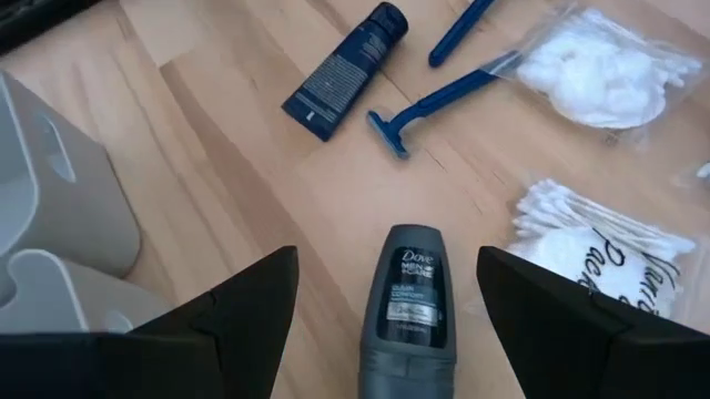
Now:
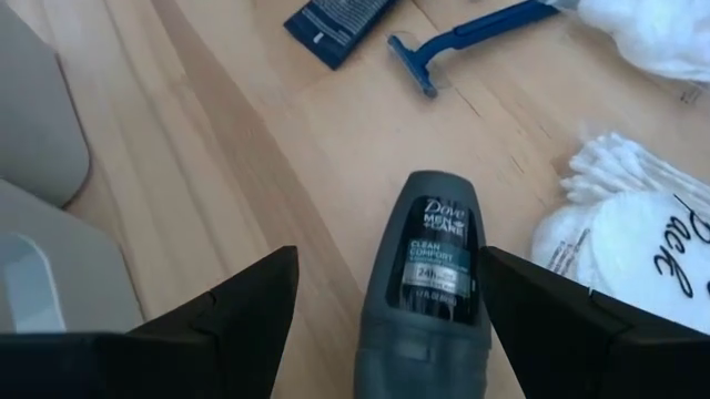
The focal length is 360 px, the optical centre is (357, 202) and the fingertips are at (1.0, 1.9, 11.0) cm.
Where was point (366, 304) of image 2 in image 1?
[363, 336]
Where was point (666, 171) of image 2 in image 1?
[589, 206]
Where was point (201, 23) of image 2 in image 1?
[215, 111]
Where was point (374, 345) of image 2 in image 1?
[369, 367]
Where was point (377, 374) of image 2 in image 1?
[373, 388]
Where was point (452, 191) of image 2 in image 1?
[423, 240]
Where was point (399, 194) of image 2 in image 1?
[384, 245]
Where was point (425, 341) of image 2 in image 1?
[405, 362]
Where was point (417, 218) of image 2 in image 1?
[397, 266]
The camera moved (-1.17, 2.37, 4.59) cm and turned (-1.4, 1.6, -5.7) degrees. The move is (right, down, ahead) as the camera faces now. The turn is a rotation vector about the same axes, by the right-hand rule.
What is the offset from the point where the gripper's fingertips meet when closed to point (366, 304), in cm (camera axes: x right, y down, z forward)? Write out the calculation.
Match in image 1: (363, 336)
Lens distortion: small
With the camera's turn undone = (363, 336) rotated by (1.4, -1.6, 5.7) degrees = (340, 326)
Parallax in x = 340 - 366 = -26 px
Pixels from centre = 340 - 357 = -17 px
Depth = (focal length · move right - pixels from centre · move ahead) / parallax = (360 · (-1.17) - (-17) · 4.59) / (-26) = (-421.2 - (-78.03)) / (-26) = -343.17 / (-26) = 13.2 cm
Right of the camera = (x - centre x) · depth / focal length = (366 - 357) · 13.2 / 360 = 0.3 cm
Down from the camera = (y - centre y) · depth / focal length = (304 - 202) · 13.2 / 360 = 3.7 cm
From the fingertips = (right, down, depth) - fingertips = (0.3, 3.7, 13.2) - (1.0, 1.9, 11.0) = (-0.7, 1.8, 2.2) cm
Would the fingertips close on that exact spot? no
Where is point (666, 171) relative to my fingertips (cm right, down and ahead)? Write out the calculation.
Match in image 1: (589, 206)
Lens distortion: small
With the camera's turn undone = (589, 206) rotated by (1.4, -1.6, 5.7) degrees = (574, 219)
Parallax in x = 574 - 666 = -92 px
Pixels from centre = 574 - 357 = 217 px
Depth = (focal length · move right - pixels from centre · move ahead) / parallax = (360 · (-1.17) - 217 · 4.59) / (-92) = (-421.2 - 996.03) / (-92) = -1417.23 / (-92) = 15.4 cm
Right of the camera ≈ 13.4 cm
Down from the camera ≈ -1.4 cm
From the fingertips = (right, down, depth) - fingertips = (13.4, -1.4, 15.4) - (1.0, 1.9, 11.0) = (12.4, -3.3, 4.4) cm
Would the fingertips close on that exact spot? no
